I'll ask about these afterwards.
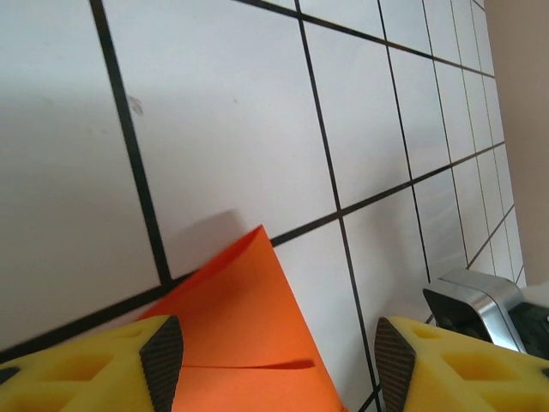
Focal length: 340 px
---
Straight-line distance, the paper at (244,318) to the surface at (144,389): 52mm.
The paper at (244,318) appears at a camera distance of 121mm.
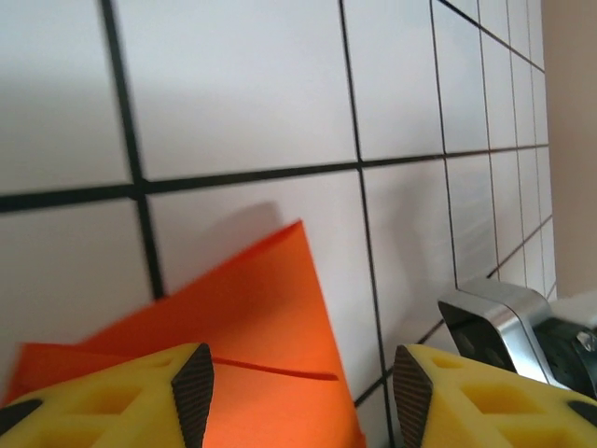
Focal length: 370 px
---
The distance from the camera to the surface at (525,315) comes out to 129mm.
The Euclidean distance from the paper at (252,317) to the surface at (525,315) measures 96mm.
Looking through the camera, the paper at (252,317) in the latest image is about 111mm away.
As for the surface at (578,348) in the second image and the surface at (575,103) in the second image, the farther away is the surface at (575,103) in the second image.
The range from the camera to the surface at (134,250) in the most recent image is 90mm.
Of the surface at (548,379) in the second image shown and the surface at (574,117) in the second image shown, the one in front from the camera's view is the surface at (548,379) in the second image shown.
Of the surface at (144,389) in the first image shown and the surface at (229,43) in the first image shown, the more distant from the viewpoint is the surface at (229,43) in the first image shown.
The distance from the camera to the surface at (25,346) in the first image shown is 77mm.
